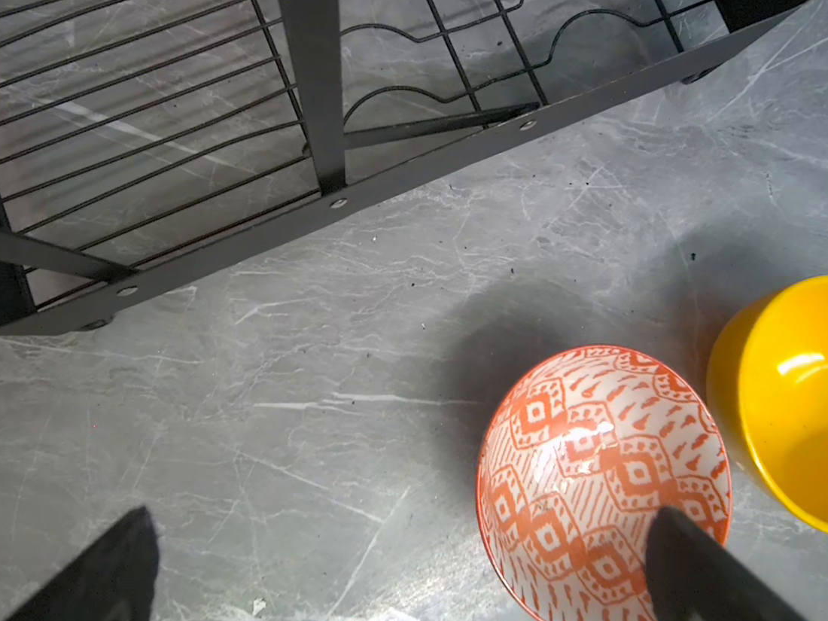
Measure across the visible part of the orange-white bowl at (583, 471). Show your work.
Real span ≈ 11.7 cm
Opposite edges: (515, 600), (684, 379)
Span in the image = √((684 − 515)² + (600 − 379)²) = 278 px
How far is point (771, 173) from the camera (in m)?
0.311
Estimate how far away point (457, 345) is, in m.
0.279
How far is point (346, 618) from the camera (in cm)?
25.4
